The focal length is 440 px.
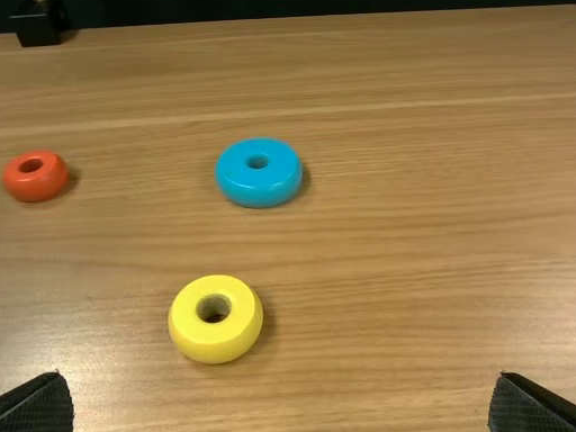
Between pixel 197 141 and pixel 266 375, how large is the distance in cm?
22.0

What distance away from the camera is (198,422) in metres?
0.199

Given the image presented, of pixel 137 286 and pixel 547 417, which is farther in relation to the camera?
pixel 137 286

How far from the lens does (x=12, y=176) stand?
307 millimetres

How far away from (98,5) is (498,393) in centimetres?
69.6

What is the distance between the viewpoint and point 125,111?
1.331 ft

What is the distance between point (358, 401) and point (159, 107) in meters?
0.320

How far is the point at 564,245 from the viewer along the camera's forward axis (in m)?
0.281

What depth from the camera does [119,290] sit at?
256 mm

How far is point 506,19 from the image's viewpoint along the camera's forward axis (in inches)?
22.09

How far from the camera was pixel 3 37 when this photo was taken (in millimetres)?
541

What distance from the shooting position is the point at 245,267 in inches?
10.60

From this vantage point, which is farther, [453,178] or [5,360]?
[453,178]

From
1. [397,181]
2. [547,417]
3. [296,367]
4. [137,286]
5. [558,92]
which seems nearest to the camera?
[547,417]

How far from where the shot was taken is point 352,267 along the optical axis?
0.881 ft

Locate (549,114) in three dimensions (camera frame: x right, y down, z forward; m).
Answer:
(0.233, -0.091, 0.396)

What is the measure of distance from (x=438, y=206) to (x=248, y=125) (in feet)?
0.578

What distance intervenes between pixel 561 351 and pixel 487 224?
9.6 centimetres

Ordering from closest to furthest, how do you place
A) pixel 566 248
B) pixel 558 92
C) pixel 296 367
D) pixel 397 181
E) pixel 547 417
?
pixel 547 417 < pixel 296 367 < pixel 566 248 < pixel 397 181 < pixel 558 92

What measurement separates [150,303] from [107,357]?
0.038m

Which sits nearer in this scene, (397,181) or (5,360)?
(5,360)

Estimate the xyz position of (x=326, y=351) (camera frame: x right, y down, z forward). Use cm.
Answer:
(2.0, 7.1, 22.7)

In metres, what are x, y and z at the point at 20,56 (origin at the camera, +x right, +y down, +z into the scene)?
(-0.306, -0.183, 0.498)
